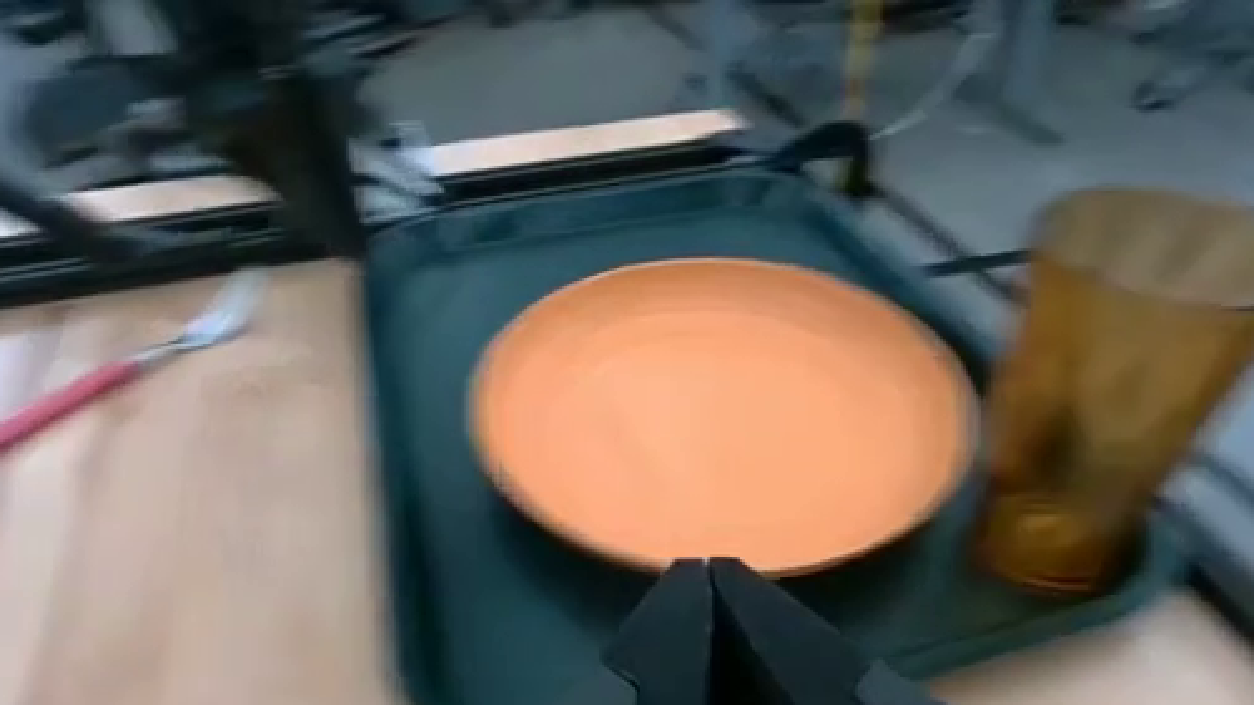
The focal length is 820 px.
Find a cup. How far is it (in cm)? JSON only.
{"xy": [1162, 355], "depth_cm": 26.2}
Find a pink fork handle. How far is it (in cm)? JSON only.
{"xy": [63, 400], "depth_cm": 46.0}
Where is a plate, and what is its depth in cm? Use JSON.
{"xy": [723, 410], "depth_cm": 44.5}
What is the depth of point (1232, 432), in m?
1.59
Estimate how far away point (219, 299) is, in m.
0.54
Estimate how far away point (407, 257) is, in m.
0.57
